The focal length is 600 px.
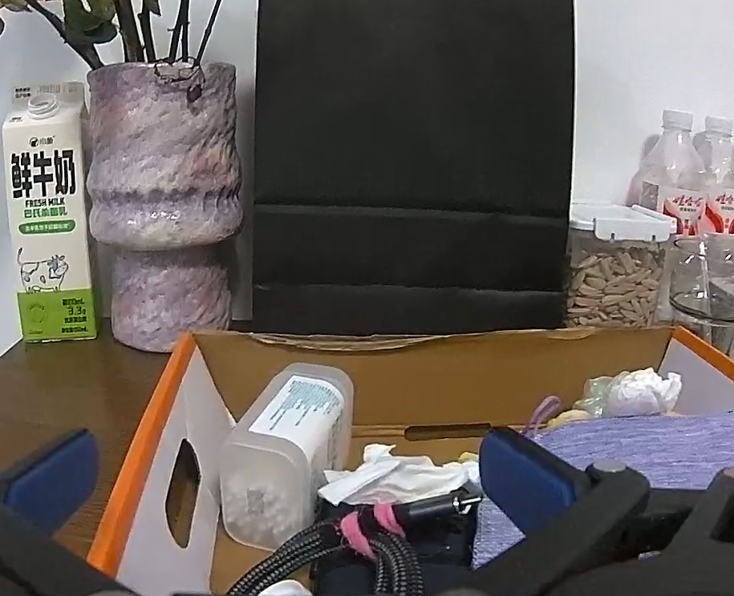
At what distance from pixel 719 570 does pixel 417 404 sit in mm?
315

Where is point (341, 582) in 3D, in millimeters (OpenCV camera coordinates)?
(-7, 111, 214)

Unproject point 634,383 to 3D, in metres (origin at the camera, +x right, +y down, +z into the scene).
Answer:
(0.130, 0.041, 0.269)

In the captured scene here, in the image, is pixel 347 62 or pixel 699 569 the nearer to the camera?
pixel 699 569

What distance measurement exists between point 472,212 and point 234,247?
20.4 centimetres

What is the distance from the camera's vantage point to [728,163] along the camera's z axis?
0.544 metres

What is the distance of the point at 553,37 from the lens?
420mm

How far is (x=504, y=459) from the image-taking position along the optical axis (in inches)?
5.12

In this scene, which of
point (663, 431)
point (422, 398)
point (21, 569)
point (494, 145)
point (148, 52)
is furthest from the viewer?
point (494, 145)

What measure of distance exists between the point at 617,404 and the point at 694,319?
27.7cm

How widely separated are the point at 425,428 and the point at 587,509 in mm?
301

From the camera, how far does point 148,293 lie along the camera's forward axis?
0.471 m

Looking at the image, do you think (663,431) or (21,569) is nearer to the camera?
(21,569)

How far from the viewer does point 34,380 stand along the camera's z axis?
1.369 ft

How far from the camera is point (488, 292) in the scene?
0.484 metres

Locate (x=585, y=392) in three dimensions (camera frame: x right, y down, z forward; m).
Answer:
(0.134, 0.057, 0.345)

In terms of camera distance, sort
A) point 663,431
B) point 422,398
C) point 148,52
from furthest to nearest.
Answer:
point 148,52, point 422,398, point 663,431

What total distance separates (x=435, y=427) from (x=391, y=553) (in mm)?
182

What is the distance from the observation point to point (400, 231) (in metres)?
0.469

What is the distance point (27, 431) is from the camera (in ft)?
1.143

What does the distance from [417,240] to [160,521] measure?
0.316m

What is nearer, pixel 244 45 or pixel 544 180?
pixel 544 180

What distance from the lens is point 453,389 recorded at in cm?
37.4
